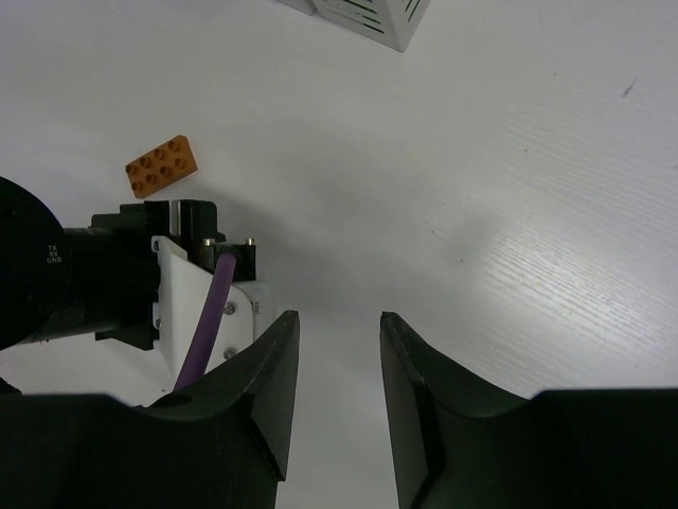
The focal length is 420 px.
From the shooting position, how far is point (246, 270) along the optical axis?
0.621 feet

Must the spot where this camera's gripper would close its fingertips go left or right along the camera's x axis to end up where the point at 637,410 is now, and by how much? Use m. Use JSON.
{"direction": "right", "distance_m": 0.026}

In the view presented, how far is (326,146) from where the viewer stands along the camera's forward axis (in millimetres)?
323

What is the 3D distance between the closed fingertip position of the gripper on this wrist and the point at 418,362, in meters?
0.057

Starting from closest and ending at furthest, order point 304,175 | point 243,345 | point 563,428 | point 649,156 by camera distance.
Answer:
1. point 563,428
2. point 243,345
3. point 649,156
4. point 304,175

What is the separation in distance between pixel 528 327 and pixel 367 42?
0.238 m

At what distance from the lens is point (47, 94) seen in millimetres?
399

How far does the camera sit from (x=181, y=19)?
355 mm

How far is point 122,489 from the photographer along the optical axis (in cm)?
3.7

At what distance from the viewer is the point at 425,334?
1.009ft

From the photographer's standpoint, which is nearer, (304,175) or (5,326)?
(5,326)

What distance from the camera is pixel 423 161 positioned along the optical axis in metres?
0.303

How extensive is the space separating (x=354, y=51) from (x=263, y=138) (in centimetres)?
9.7

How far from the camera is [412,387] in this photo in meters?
0.084

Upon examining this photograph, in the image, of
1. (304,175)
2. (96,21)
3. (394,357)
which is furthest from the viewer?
(96,21)

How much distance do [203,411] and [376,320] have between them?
0.259m

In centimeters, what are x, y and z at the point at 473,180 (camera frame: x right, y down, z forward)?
(8.9, -5.6, 29.4)

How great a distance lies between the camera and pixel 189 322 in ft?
0.609

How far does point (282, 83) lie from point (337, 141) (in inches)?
2.66

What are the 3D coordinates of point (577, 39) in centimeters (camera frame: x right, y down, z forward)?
(15.3, -14.5, 27.2)

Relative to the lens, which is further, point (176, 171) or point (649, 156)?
point (176, 171)

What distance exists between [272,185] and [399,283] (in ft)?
0.423

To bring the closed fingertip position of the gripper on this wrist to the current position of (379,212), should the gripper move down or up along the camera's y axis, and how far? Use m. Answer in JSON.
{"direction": "up", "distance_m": 0.057}

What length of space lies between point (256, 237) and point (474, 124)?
0.187m

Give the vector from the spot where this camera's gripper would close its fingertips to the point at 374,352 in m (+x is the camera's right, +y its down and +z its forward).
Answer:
(0.024, 0.049, 0.170)

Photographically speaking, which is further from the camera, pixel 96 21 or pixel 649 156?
pixel 96 21

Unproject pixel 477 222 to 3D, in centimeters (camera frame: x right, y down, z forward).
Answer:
(9.2, -2.7, 29.4)
